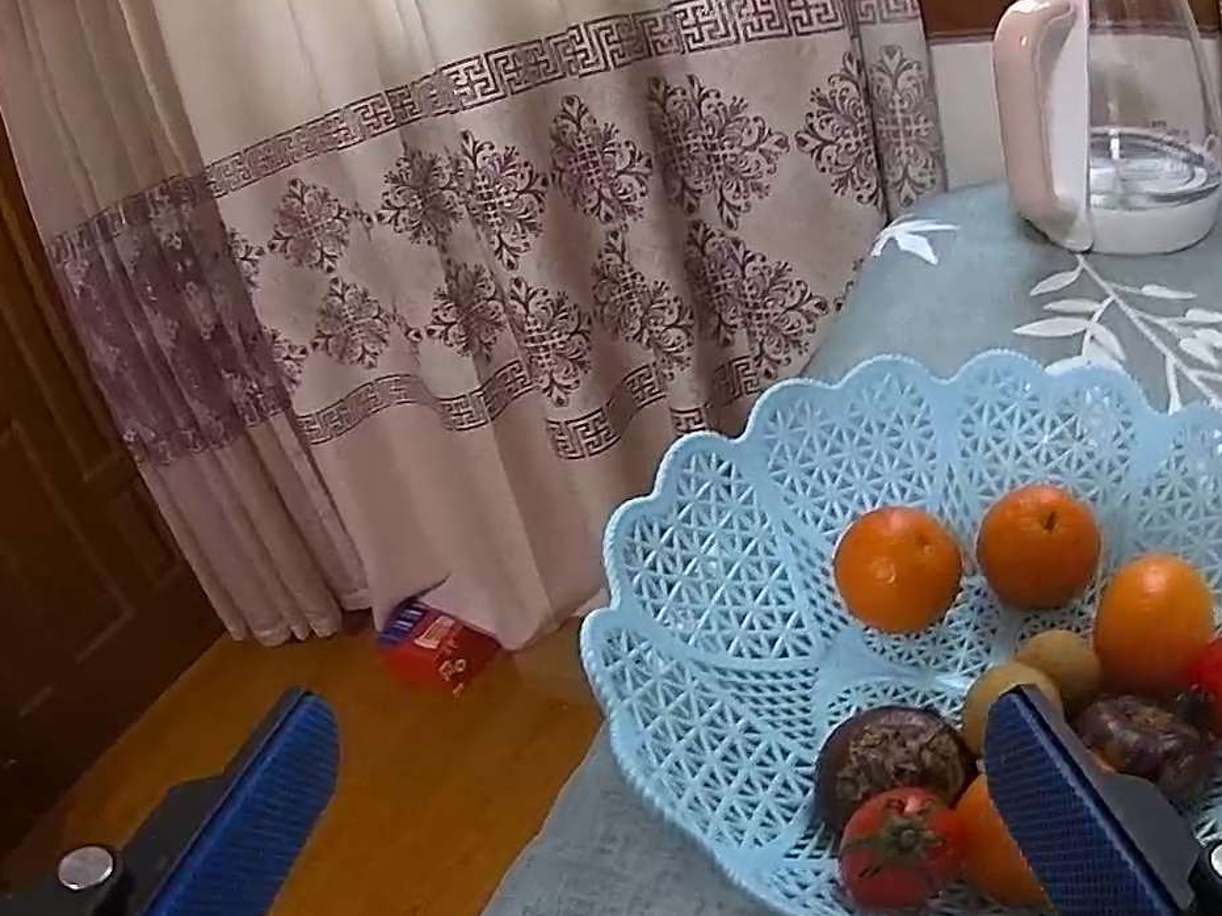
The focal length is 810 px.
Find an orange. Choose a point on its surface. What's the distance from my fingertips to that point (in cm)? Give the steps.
Where the fingertips would meet: at (653, 682), depth ≈ 13.1 cm
Orange: at (899, 561), depth ≈ 22.4 cm
Ahead = object depth − fingertip depth = 22.4 − 13.1 = 9.3 cm
Right of the fingertips ≈ 7.0 cm
Down from the fingertips ≈ -0.9 cm
Straight-line distance = √(ahead² + right² + down²) = √(9.3² + 7.0² + (-0.9)²) = 11.7 cm
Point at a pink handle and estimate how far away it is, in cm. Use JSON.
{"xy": [1031, 21], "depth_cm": 34.6}
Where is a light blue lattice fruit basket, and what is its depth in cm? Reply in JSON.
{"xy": [725, 655], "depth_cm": 22.4}
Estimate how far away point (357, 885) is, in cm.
102.4
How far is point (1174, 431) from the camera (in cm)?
23.1
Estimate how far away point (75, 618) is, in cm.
131.3
